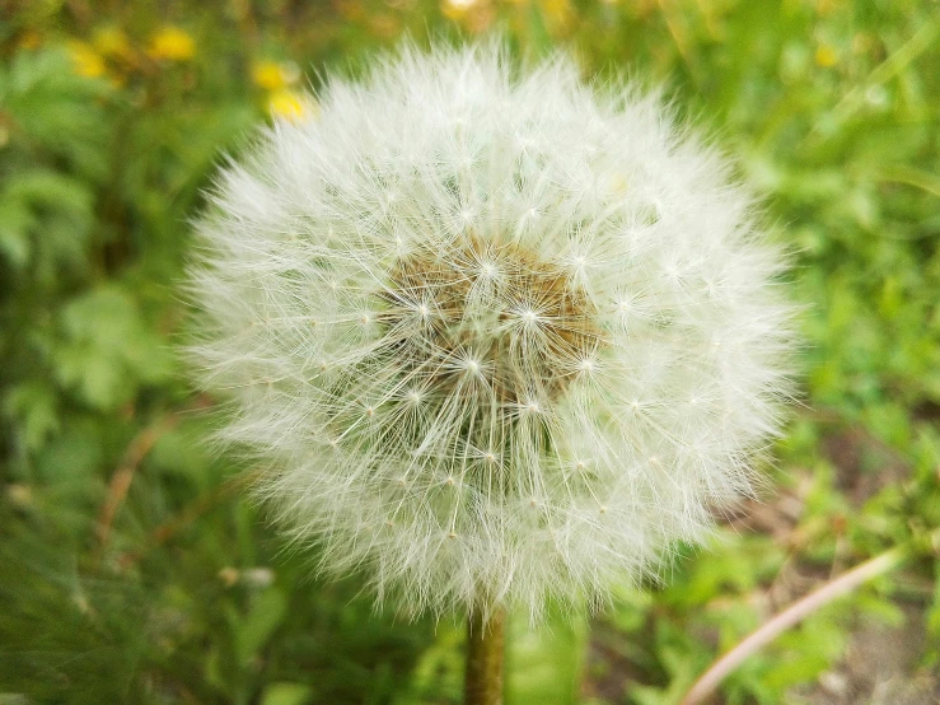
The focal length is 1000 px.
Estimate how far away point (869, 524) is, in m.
0.107
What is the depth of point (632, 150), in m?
0.082
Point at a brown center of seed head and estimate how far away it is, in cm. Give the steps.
Location: (490, 320)
Edge pixels: (383, 294), (597, 345)
Size in the image = √((597 - 383)² + (345 - 294)²) = 220 px
Physical size ≈ 1.6 cm
Depth = focal length × physical size / size in the image = 1000 × 1.6 / 220 = 7.3 cm
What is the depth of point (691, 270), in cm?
7.7
